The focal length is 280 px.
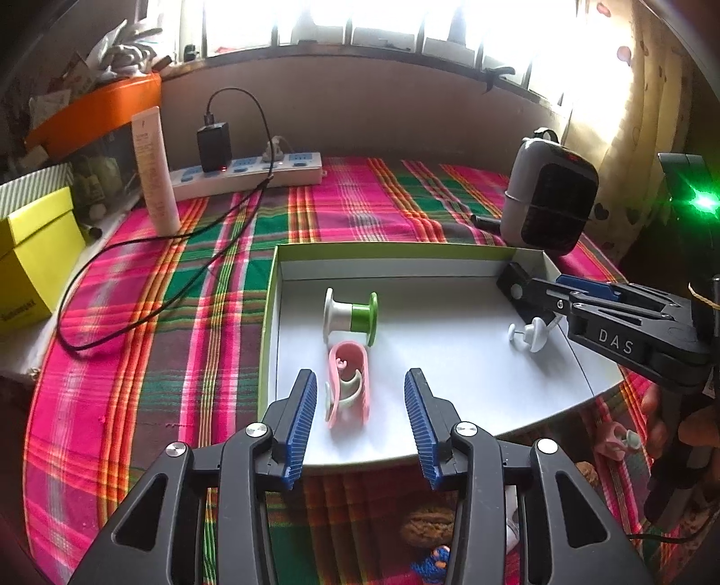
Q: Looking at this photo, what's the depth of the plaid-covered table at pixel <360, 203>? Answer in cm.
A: 31.6
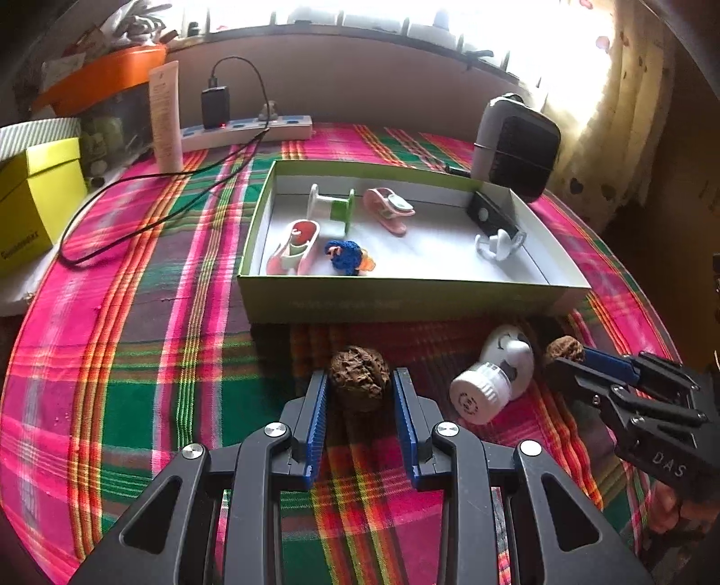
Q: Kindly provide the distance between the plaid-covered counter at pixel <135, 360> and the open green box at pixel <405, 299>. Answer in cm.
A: 15.5
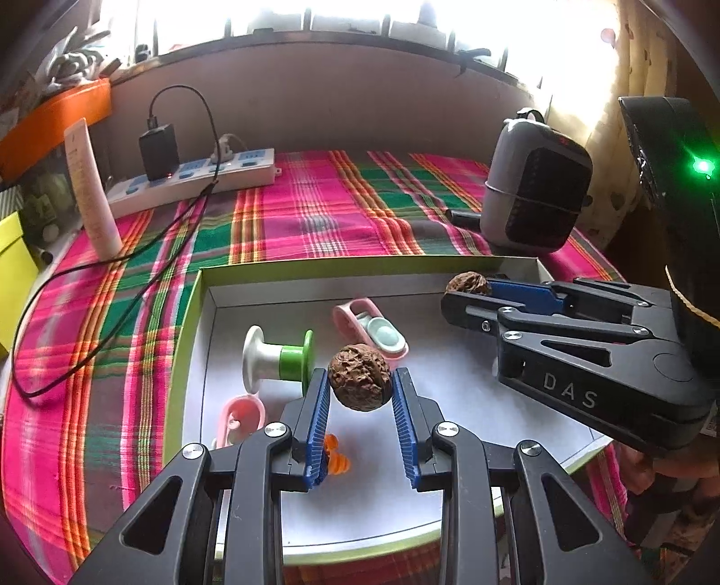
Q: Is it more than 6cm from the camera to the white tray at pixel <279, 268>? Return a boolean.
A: true
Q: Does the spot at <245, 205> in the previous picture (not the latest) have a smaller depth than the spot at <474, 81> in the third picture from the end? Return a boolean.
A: true
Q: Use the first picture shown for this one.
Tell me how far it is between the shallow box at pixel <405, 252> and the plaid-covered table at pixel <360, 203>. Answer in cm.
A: 14.1
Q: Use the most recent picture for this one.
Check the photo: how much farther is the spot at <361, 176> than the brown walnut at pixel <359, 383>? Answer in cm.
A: 22.3
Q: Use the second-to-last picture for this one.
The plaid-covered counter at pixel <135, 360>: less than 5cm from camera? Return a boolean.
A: false
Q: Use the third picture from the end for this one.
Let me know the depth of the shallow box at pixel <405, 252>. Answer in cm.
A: 20.6
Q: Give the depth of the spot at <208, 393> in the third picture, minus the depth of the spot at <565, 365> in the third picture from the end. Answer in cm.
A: -4.8
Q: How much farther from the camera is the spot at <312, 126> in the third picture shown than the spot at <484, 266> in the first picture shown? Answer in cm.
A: 18.7
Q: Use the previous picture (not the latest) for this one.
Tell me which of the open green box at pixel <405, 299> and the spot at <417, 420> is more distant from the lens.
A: open green box at pixel <405, 299>
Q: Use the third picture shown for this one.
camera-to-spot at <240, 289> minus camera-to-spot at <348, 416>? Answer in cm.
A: 2.5
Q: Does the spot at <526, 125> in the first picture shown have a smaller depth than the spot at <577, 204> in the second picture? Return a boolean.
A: true
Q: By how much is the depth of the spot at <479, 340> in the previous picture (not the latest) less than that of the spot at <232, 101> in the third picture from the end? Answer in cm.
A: 21.4
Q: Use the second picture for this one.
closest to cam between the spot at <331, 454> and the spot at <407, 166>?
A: spot at <331, 454>
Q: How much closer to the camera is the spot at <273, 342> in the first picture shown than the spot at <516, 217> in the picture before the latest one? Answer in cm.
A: 8.7
